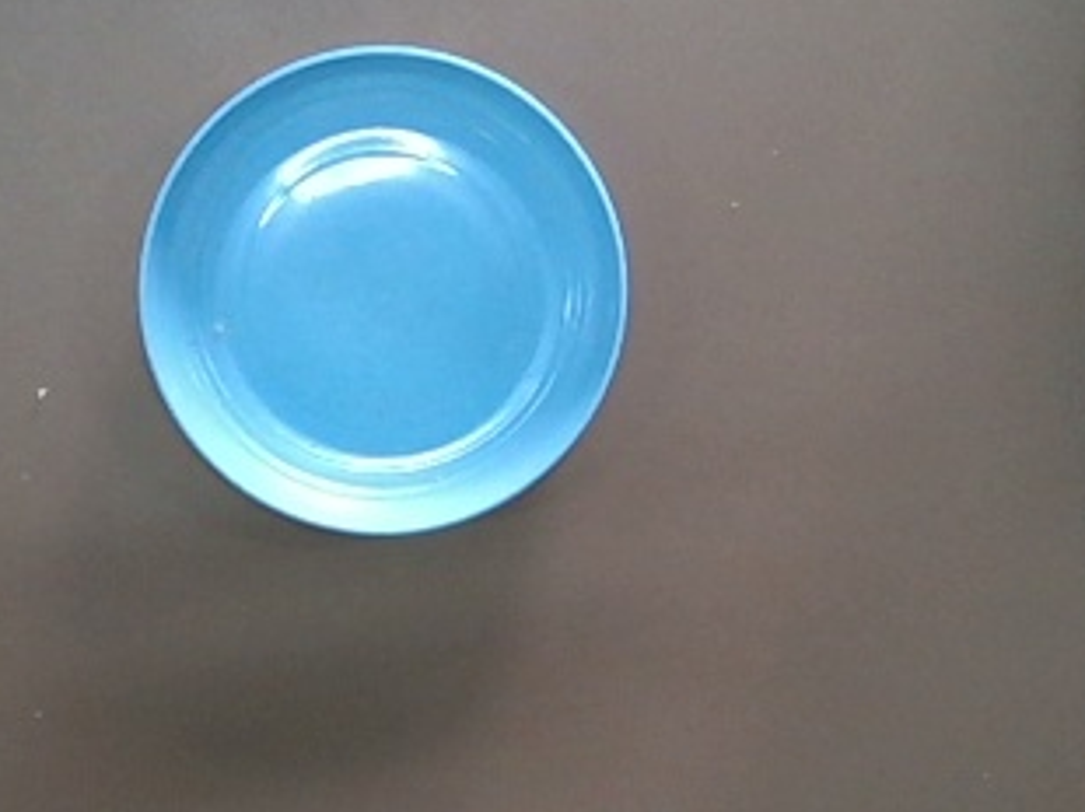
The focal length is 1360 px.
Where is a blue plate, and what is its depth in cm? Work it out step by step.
Pixel: (379, 292)
Opposite edges: (141, 290), (624, 290)
Apparent span = 624 - 141 = 483 px
True span ≈ 19.7 cm
Depth = focal length × true span / apparent span = 1360 × 19.7 / 483 = 55.5 cm
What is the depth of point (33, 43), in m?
0.555
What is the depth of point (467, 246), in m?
0.567
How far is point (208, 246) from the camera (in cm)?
56.1
